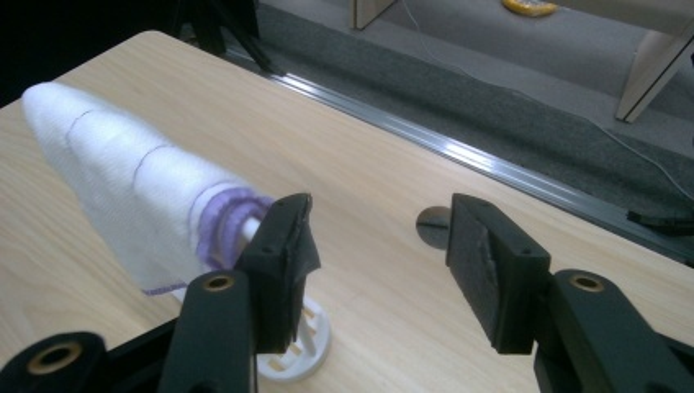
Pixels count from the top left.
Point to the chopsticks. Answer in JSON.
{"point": null}
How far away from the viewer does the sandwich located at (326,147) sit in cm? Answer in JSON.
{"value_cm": null}
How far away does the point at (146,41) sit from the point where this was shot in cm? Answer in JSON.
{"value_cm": 54.6}
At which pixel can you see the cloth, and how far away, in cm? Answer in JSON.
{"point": [123, 184], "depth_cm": 14.6}
